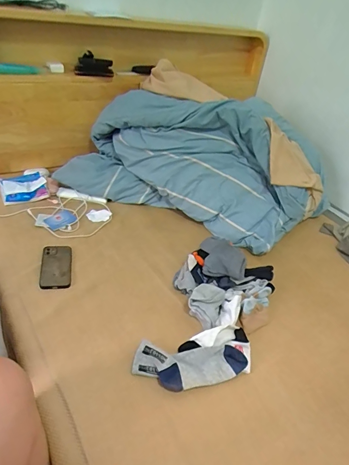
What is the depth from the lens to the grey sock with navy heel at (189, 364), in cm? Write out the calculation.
Edge pixels: (132, 366), (245, 369)
Actual size parallel to the image plane ≈ 23.4 cm
Apparent size = sqrt((245 - 132)^2 + (369 - 366)^2) = 113 px
Focal length ≈ 340 px
Distance = focal length * actual size / apparent size = 340 * 23.4 / 113 = 70.4 cm
